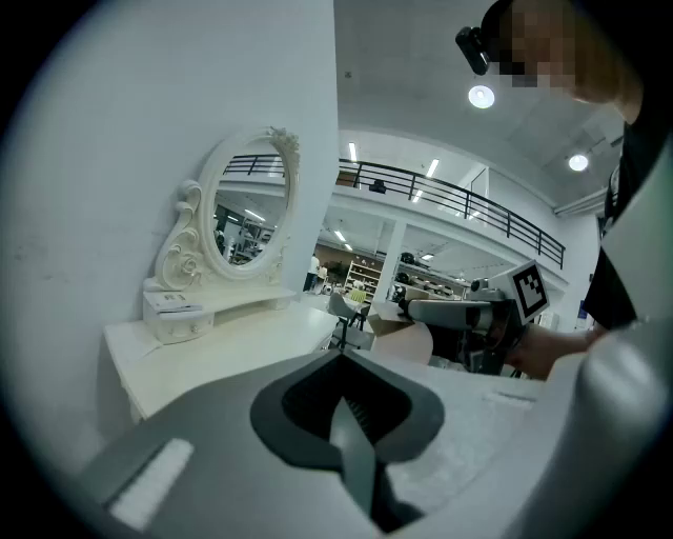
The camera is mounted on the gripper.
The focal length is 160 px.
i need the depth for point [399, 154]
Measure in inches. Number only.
152.1

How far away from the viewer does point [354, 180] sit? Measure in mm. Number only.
3461

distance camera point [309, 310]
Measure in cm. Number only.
99.5

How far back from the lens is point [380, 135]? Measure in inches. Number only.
140.3

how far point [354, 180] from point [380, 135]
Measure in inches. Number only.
71.2

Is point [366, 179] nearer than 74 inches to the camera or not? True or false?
False.

